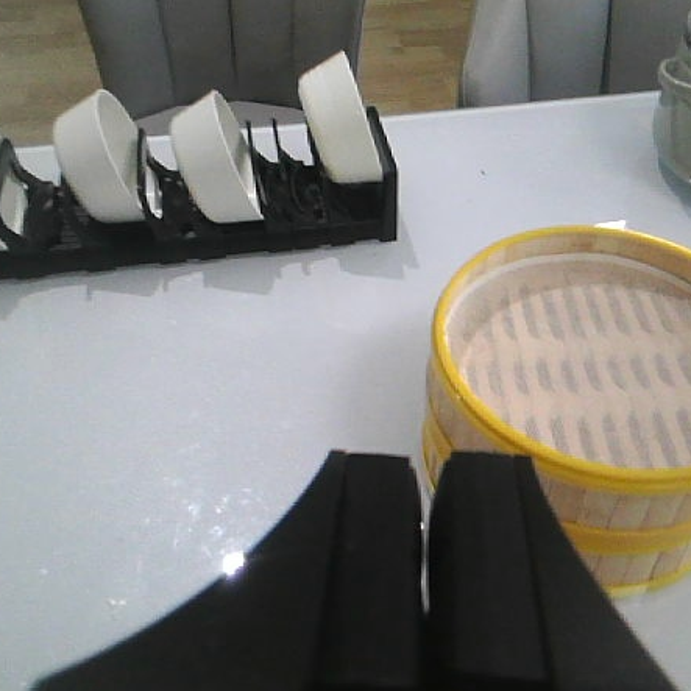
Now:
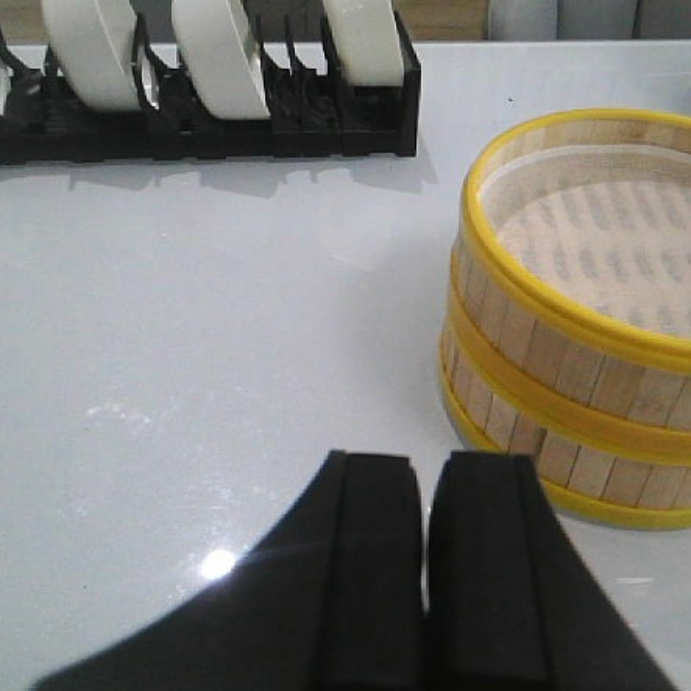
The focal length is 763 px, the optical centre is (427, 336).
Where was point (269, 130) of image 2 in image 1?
[262, 229]
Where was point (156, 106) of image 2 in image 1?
[159, 214]
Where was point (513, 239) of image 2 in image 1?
[480, 354]
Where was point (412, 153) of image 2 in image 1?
[394, 238]
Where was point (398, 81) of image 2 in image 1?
[378, 178]
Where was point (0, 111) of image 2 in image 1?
[19, 230]
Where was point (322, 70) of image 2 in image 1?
[308, 161]
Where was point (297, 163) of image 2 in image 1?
[290, 255]
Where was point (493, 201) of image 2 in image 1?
[462, 318]
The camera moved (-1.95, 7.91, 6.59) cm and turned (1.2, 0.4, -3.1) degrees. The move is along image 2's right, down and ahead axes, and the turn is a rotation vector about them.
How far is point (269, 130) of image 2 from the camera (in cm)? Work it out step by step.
In image 1: (262, 229)
Lens distortion: small
Without the rotation = (262, 229) rotated by (-1.2, -0.4, 3.1) degrees = (262, 236)
Shift in y = 236 − 130 = 106 px
Pixels from centre = 236 − 336 = -100 px
Depth = (focal length × move down − pixels from centre × move ahead) / shift = (763 × 7.91 − (-100) × 6.59) / 106 = (6035.33 − (-659)) / 106 = 6694.33 / 106 = 63.2 cm
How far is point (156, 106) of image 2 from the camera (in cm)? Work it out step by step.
In image 1: (159, 214)
Lens distortion: small
Without the rotation = (159, 214) rotated by (-1.2, -0.4, 3.1) degrees = (160, 216)
Shift in y = 216 − 106 = 110 px
Pixels from centre = 216 − 336 = -120 px
Depth = (focal length × move down − pixels from centre × move ahead) / shift = (763 × 7.91 − (-120) × 6.59) / 110 = (6035.33 − (-790.8)) / 110 = 6826.13 / 110 = 62.1 cm
